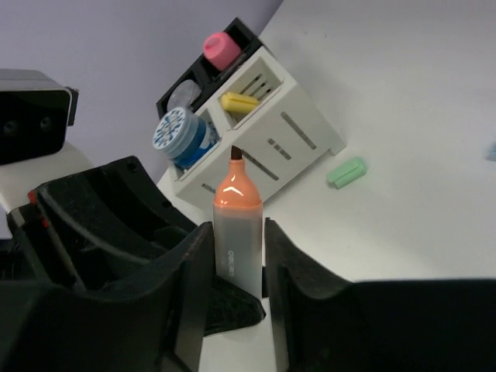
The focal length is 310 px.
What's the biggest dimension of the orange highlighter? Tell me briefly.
It's about 6.6 cm long.
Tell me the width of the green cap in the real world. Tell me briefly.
2.3 cm or so.
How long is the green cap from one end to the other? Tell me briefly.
Around 4.5 cm, longest side.
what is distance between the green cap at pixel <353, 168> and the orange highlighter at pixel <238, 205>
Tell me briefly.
They're about 25.7 cm apart.
